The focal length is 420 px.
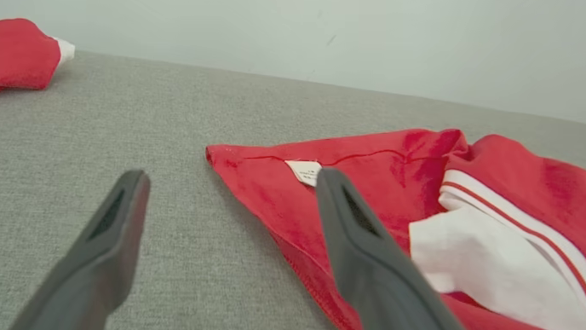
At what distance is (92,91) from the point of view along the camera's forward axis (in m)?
0.316

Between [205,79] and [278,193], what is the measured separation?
176mm

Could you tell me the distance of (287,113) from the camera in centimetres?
36.9

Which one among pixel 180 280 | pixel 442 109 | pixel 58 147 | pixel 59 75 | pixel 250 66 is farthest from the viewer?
pixel 250 66

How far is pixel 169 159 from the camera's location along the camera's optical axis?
274mm

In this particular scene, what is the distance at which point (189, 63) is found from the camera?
0.639m

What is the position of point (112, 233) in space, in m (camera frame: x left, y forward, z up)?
(0.035, 0.078, -0.013)

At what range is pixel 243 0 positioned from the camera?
0.602 m

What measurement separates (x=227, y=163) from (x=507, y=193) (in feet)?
0.562

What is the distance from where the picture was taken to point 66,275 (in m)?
0.068

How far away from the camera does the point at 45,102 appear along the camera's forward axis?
0.942 feet

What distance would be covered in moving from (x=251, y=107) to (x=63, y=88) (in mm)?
158

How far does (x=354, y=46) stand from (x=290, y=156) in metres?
0.461

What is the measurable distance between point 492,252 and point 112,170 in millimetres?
212

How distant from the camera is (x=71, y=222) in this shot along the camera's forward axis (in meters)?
0.210

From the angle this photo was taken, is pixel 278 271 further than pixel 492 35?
No

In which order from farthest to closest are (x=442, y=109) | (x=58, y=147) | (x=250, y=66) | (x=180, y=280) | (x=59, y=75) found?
(x=250, y=66) > (x=442, y=109) > (x=59, y=75) > (x=58, y=147) > (x=180, y=280)

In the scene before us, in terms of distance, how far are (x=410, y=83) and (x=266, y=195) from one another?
601mm

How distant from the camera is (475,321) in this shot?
0.216m

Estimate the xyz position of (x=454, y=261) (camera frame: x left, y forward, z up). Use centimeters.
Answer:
(-8.0, 23.2, -4.8)

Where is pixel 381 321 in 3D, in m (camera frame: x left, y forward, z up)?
(-0.014, 0.073, -0.025)

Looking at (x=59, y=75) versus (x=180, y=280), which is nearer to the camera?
(x=180, y=280)

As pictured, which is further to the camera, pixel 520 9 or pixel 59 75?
pixel 520 9
